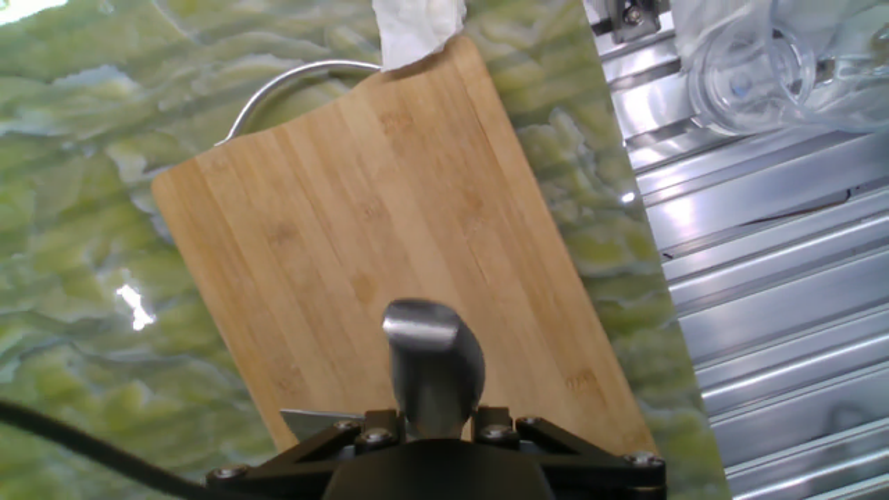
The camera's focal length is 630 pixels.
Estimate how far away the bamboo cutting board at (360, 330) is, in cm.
42.5
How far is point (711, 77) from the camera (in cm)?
40.6
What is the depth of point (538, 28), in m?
0.419
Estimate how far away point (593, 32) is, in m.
0.420
